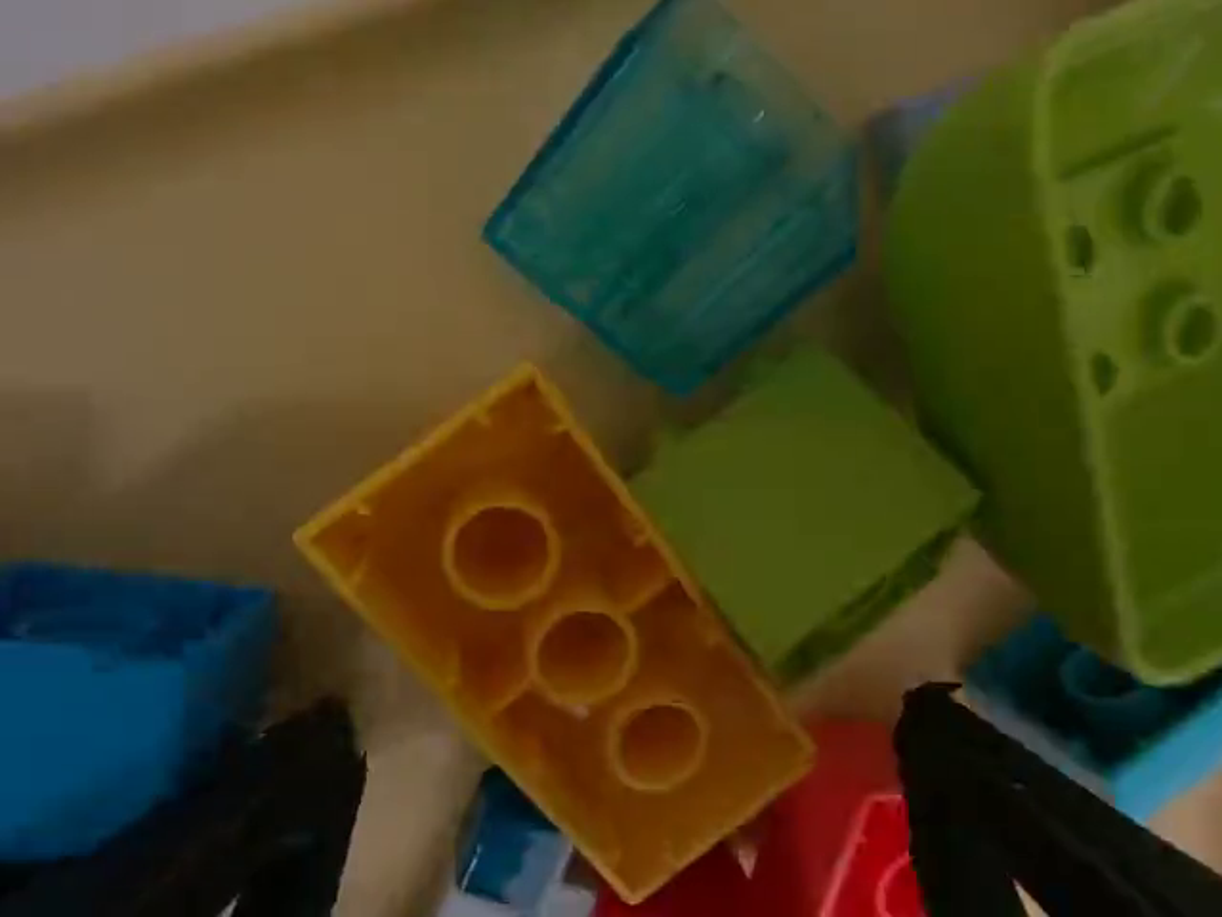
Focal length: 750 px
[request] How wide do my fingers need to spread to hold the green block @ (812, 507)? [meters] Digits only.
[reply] 0.033
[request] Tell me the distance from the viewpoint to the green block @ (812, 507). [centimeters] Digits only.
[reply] 9.2
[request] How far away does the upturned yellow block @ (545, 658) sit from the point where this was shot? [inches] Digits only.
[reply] 3.6
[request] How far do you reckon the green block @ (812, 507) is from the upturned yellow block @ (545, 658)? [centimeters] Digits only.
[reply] 3.8
